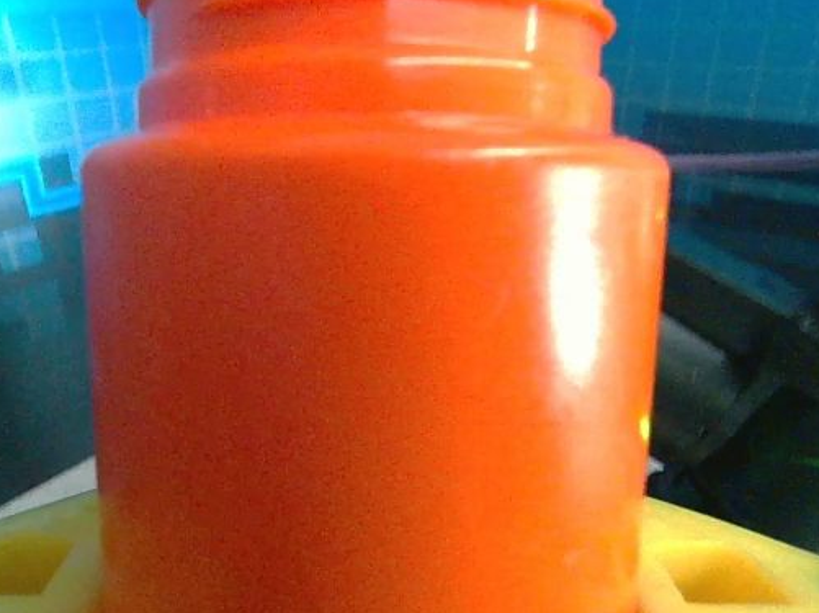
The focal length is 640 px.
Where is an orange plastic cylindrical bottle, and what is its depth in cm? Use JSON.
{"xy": [375, 229], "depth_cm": 4.4}
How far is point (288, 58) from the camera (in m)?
0.05
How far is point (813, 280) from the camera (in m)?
0.58
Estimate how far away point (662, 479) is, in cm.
23.3
